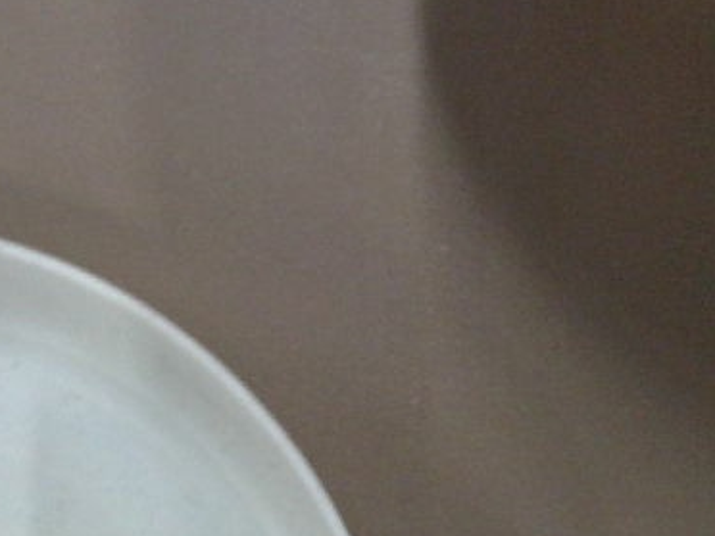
Point x=73, y=335 has a depth from the camera of 158 millimetres.
The range from the camera to point x=596, y=131 is 161 millimetres.
Along the camera's viewing axis, point x=462, y=64 is 164 millimetres out.
